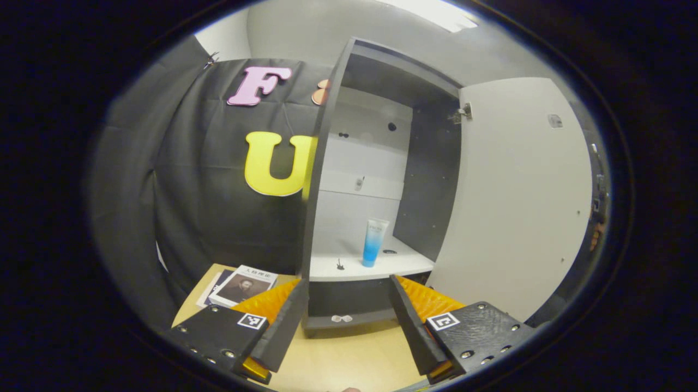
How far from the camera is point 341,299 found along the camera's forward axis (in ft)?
1.563

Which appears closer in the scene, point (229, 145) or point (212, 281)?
point (212, 281)

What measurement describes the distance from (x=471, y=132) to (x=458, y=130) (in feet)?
0.192

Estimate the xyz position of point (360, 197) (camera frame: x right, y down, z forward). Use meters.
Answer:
(0.050, -0.005, 0.649)

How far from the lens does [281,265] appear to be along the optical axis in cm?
78.3

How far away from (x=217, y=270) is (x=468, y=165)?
3.688ft

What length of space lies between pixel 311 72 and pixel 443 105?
80.0cm

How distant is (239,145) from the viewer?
665 millimetres

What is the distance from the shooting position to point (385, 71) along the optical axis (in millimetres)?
350

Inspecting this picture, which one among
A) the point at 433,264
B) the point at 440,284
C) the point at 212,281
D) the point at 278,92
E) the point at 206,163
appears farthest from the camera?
the point at 278,92

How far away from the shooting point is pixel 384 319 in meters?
0.390

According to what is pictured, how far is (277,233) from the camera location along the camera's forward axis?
75.8 centimetres

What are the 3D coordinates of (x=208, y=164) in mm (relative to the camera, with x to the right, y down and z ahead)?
(-648, -180, 608)

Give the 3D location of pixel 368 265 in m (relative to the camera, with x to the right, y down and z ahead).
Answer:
(0.052, 0.188, 0.396)

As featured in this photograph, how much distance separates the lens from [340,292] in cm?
51.8

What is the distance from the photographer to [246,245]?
2.332 ft

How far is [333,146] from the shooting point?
1.949 feet

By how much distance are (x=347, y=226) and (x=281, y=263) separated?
0.440 meters

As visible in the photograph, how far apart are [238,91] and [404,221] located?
110.6 centimetres

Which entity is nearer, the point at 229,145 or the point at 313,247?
the point at 313,247

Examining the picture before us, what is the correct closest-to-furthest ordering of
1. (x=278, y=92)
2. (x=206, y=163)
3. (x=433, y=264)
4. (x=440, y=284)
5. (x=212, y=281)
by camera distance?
(x=440, y=284) < (x=433, y=264) < (x=212, y=281) < (x=206, y=163) < (x=278, y=92)

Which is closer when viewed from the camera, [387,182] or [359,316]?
[359,316]

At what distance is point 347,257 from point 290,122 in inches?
28.97
